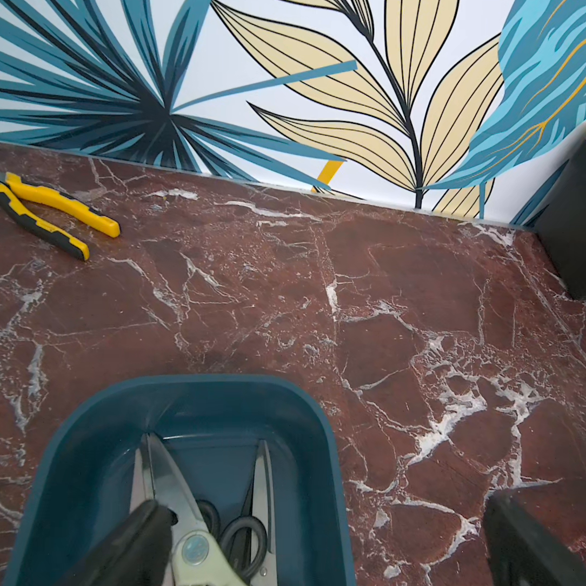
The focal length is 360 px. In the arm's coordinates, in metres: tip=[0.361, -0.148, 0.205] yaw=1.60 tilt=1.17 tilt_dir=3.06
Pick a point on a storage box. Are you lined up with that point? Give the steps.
Storage box: at (314, 433)
Where the gripper would land, going straight down: (250, 577)
Gap right in the image ≈ 0.029 m
Gap up in the image ≈ 0.074 m
Image right, in the arm's axes = (cos(yaw), sin(yaw)) = (cos(1.60), sin(1.60)) = (-0.029, 1.000)
Image up, in the arm's axes = (-sin(yaw), cos(yaw)) = (-1.000, -0.029)
Move = gap right × image right + gap up × image up = 0.029 × (-0.029, 1.000) + 0.074 × (-1.000, -0.029) = (-0.075, 0.027) m
Goal = tip + move = (0.361, -0.148) + (-0.075, 0.027) = (0.286, -0.121) m
Distance to move = √((-0.075)² + 0.027²) = 0.080 m
Lined up (within 0.02 m)? 0.080 ≥ 0.02, so no
